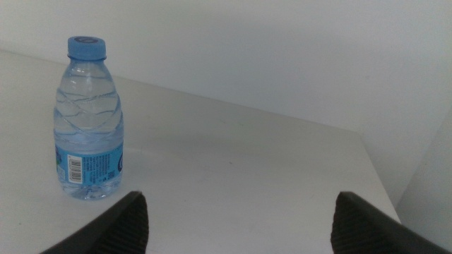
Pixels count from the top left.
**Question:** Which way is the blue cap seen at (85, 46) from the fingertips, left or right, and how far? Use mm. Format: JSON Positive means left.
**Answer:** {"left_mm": 131}

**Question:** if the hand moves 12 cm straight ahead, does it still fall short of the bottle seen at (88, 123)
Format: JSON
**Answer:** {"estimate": true}

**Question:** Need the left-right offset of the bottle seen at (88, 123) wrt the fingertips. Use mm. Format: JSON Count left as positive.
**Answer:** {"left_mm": 139}

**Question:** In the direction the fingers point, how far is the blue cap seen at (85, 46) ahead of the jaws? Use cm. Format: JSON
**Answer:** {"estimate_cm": 18.9}

